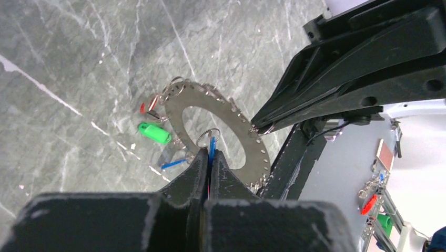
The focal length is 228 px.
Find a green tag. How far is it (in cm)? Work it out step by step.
Pixel: (154, 133)
Edge pixels: (139, 124), (170, 140)
Apparent size = sqrt((170 - 139)**2 + (140 - 124)**2) = 35 px
Real size ~ 5.1 cm
Depth = focal length * real size / apparent size = 228 * 5.1 / 35 = 33.2 cm
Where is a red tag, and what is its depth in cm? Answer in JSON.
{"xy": [143, 107], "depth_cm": 31.6}
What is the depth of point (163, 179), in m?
0.351
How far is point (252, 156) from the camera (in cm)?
21.8
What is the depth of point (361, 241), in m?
0.749
